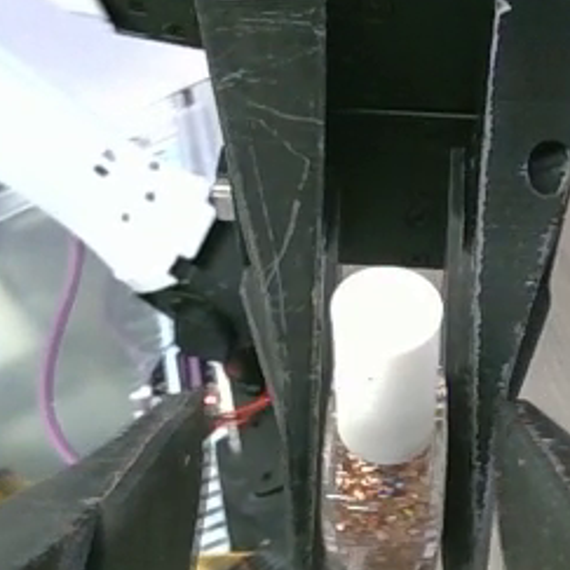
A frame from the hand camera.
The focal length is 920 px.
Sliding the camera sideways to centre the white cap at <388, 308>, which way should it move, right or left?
right
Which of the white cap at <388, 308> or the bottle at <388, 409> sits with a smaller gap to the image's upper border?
the white cap
